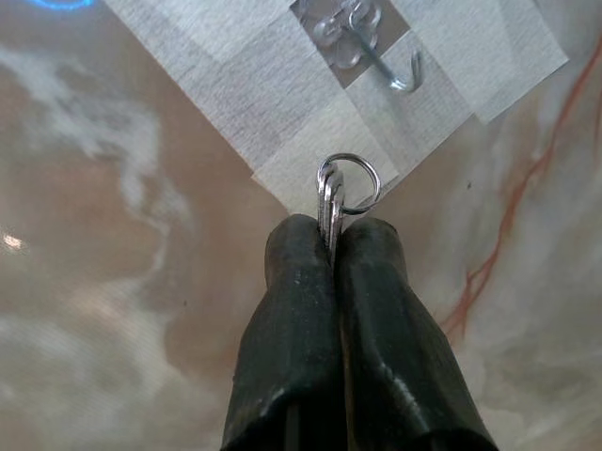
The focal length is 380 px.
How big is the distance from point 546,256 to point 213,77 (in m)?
0.142

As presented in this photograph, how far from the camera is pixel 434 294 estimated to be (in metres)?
0.144

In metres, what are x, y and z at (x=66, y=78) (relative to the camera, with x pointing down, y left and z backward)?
(-0.036, 0.059, -0.095)

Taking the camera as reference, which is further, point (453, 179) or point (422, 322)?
point (453, 179)

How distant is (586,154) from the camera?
0.464 ft

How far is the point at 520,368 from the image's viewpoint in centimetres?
17.2

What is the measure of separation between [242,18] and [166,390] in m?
0.117

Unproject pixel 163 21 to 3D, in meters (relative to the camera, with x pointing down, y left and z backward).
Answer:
(-0.050, 0.035, -0.095)

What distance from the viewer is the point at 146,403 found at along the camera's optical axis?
12.7 centimetres

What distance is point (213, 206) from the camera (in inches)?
4.44

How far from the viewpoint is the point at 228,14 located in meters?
0.097

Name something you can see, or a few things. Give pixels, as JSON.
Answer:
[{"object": "silver key ring", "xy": [351, 181]}]

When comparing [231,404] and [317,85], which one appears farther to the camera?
[317,85]

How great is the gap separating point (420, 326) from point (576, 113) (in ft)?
0.392

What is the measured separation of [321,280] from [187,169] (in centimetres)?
5.9

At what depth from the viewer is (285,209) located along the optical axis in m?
0.117

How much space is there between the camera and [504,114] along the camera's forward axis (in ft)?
0.413

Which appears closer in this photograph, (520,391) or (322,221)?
(322,221)
